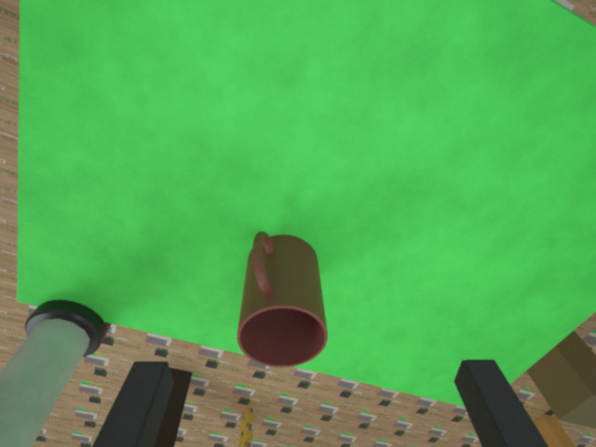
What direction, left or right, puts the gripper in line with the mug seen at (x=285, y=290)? Looks like left.
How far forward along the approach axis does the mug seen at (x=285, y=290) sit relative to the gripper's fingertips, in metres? Around 0.173 metres forward.
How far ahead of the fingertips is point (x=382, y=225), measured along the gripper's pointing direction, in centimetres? About 26.7 centimetres.
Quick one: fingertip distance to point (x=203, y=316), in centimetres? It measures 38.4 centimetres.
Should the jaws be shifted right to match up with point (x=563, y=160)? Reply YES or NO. YES
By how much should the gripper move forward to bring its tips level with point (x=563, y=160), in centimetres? 27.1 centimetres along the approach axis.
